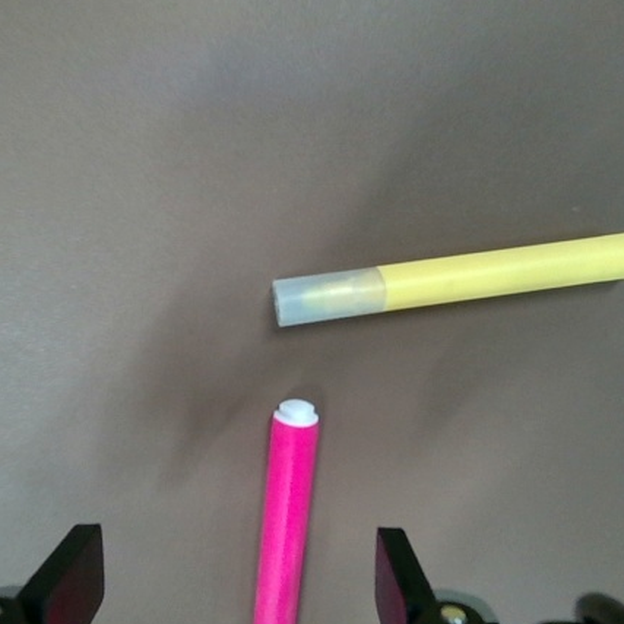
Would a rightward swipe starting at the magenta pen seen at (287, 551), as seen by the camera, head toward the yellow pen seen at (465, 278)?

yes

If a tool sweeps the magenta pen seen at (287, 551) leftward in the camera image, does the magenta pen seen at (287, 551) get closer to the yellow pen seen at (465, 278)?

no

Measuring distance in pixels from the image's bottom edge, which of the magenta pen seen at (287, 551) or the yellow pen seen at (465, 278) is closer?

the magenta pen

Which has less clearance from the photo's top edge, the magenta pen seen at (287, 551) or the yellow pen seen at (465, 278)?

the yellow pen

